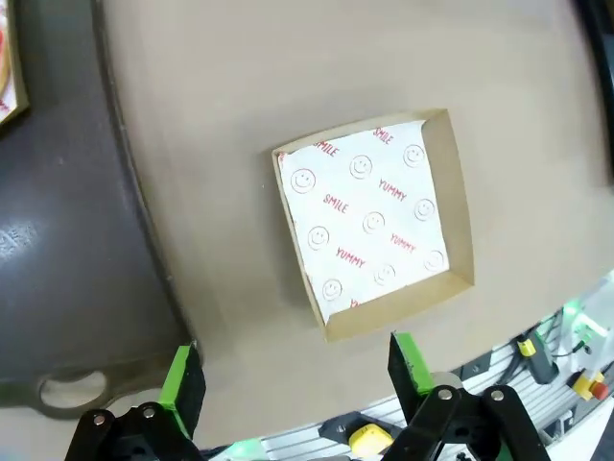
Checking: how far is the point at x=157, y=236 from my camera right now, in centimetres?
Around 24.3 cm.
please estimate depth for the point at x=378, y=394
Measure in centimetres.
Around 31.0 cm.
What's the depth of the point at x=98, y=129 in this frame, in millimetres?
Around 208 mm.
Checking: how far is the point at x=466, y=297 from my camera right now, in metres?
Around 0.305 m.
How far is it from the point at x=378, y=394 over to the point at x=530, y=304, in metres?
Around 0.199 m.
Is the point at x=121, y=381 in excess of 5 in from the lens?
Yes.
